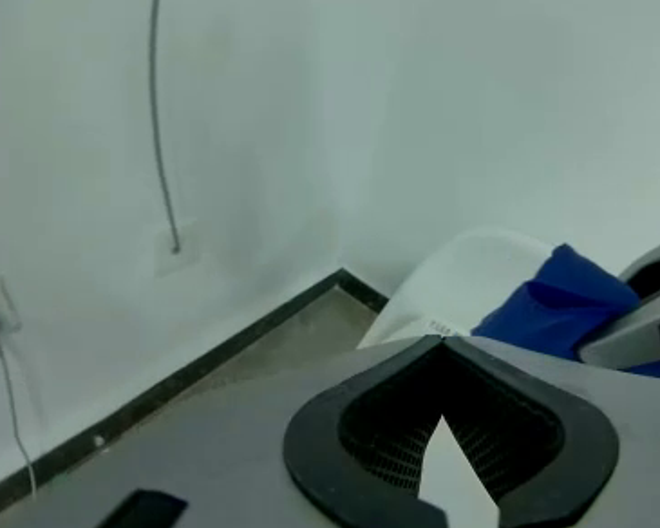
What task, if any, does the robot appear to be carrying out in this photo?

Unclear; possibly handling the blue fabric.

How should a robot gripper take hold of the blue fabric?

It should pinch a raised fold of the fabric gently and lift it slowly, taking care not to catch the objects beside it.

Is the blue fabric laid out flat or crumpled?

The blue fabric is crumpled and bunched up.

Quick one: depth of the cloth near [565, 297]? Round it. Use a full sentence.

The distance from the camera to the cloth near [565, 297] is 5 inches.

